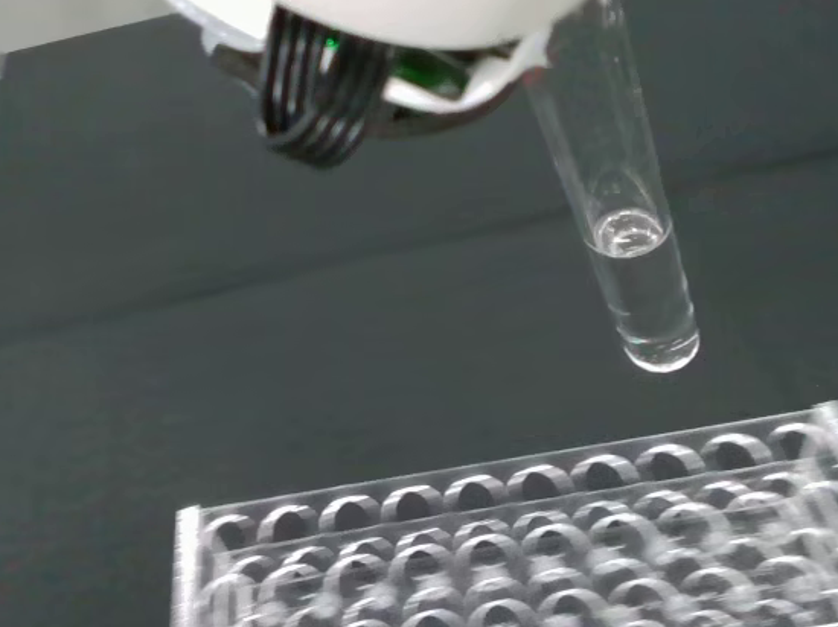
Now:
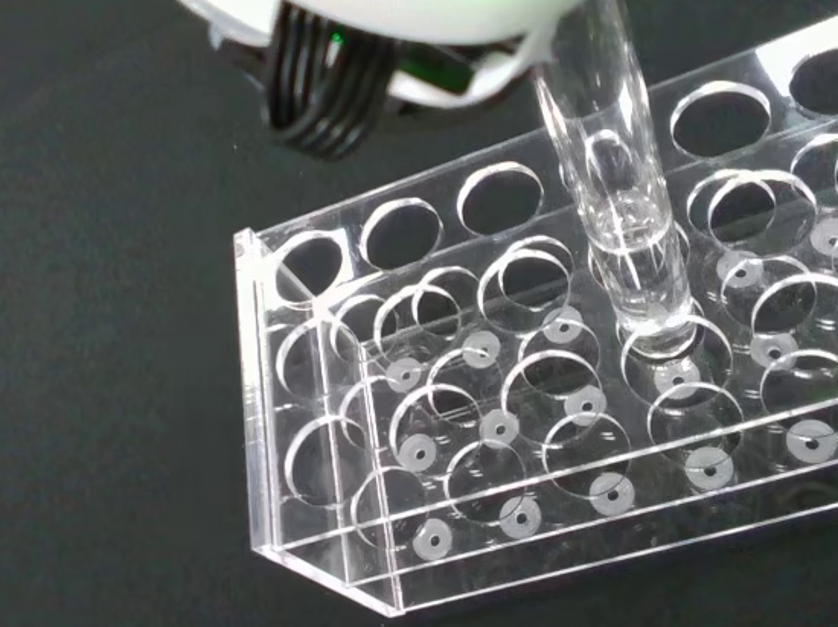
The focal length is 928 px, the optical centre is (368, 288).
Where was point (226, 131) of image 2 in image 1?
[170, 405]
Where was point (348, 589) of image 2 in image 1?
out of view
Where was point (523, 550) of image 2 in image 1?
out of view
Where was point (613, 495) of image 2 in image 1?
out of view
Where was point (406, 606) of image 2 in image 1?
out of view
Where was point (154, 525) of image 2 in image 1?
out of view
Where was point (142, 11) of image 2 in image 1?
[121, 297]
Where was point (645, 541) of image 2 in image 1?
out of view
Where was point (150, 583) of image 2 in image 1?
out of view
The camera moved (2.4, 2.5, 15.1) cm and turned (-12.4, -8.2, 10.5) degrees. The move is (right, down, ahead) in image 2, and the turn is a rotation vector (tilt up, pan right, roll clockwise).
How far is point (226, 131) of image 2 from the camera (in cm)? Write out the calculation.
In image 1: (170, 405)
Lens distortion: small
Corrected for the turn = (170, 405) rotated by (12.4, 8.2, -10.5) degrees = (312, 225)
Parallax in y = 225 - 131 = 94 px
Pixels from centre = 225 - 288 = -63 px
Depth = (focal length · move down - pixels from centre · move ahead) / parallax = (928 · 2.5 - (-63) · 15.1) / 94 = (2320 - (-951.3)) / 94 = 3271.3 / 94 = 34.8 cm
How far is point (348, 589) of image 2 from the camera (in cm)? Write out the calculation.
In image 1: out of view, so can't triangulate
Depth by eye ≈ 21.9 cm
